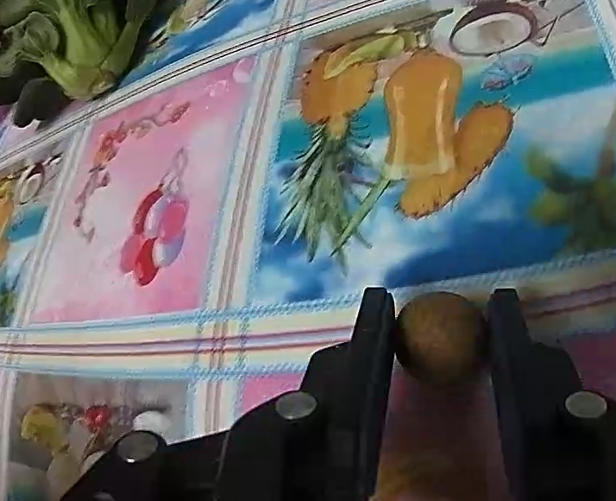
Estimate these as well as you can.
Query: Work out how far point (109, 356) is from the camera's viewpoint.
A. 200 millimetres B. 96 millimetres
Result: A.
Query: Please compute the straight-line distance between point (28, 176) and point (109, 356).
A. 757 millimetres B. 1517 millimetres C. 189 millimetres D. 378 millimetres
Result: C.
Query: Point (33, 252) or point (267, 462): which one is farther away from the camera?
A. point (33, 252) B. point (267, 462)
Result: A.
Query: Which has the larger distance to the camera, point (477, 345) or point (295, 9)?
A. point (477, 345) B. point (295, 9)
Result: B.
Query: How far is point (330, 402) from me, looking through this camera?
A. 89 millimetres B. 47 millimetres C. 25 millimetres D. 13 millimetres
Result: A.
